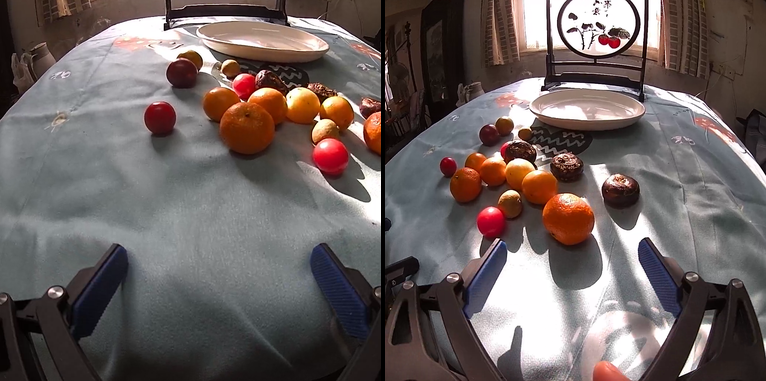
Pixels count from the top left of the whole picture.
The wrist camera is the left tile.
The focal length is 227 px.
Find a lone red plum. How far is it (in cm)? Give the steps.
Location: (160, 118)
Endpoints: (143, 119), (176, 119)
Size in the image = 176 − 143 = 33 px
Physical size ≈ 3.0 cm
Depth = focal length × physical size / size in the image = 227 × 3.0 / 33 = 20.6 cm
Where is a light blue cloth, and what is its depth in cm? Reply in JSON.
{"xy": [182, 204], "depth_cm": 15.4}
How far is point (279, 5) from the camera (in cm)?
52.7
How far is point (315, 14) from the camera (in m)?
0.971
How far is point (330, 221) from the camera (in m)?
0.139
